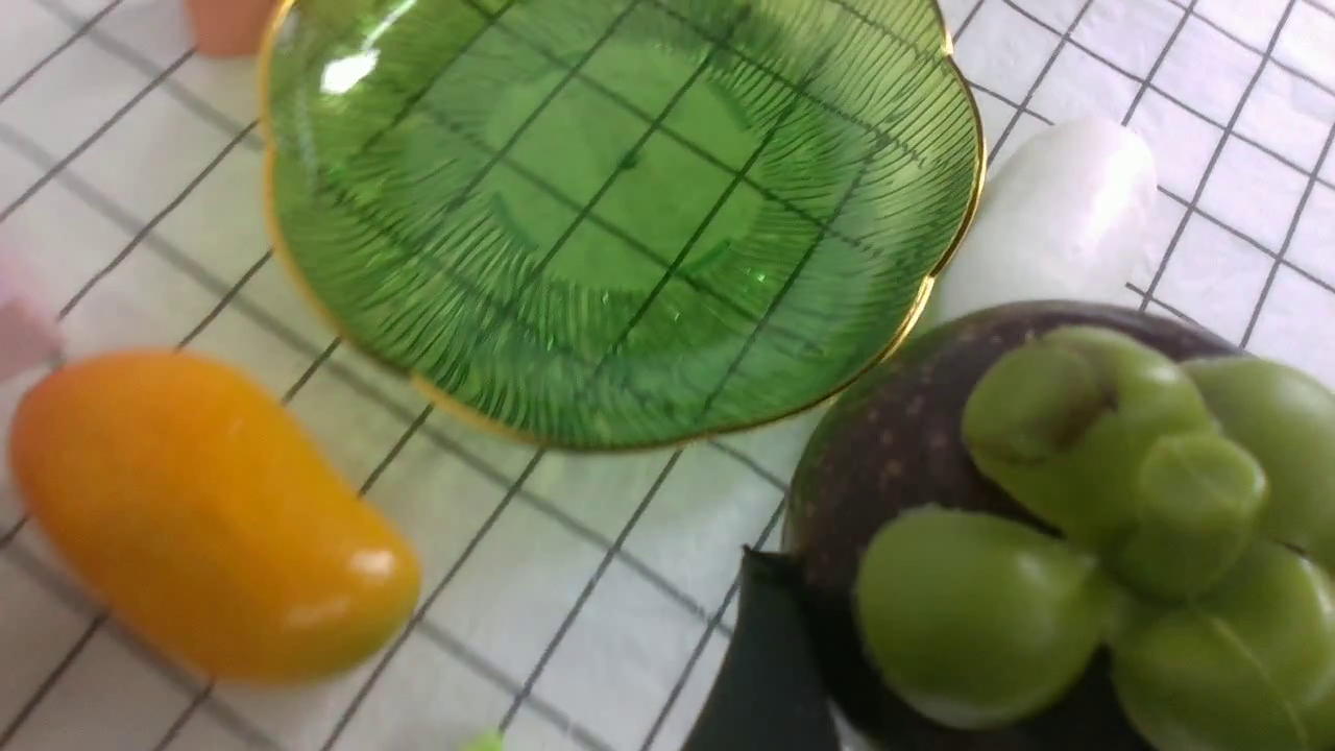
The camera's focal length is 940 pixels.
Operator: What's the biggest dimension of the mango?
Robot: The estimated length of the mango is 4.9in.
